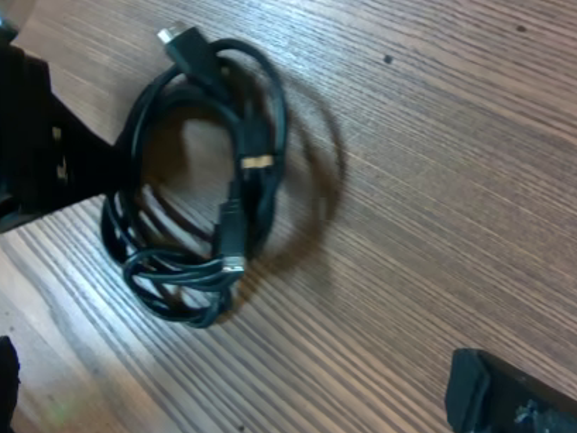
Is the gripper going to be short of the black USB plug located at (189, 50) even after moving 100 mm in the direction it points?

yes

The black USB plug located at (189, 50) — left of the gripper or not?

yes

